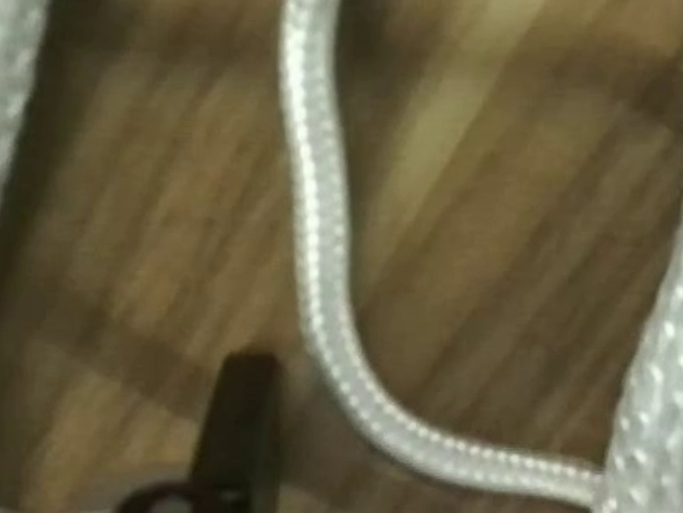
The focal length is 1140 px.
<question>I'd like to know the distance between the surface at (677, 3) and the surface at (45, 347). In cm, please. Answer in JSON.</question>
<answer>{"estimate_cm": 9.5}</answer>
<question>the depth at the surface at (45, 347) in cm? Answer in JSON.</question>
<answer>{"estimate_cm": 15.6}</answer>
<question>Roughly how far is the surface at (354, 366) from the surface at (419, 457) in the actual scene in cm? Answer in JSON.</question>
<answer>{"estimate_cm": 1.7}</answer>
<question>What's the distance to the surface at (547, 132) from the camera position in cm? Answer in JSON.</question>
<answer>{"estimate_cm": 14.9}</answer>
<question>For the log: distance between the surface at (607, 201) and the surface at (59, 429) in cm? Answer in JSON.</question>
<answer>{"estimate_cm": 8.2}</answer>
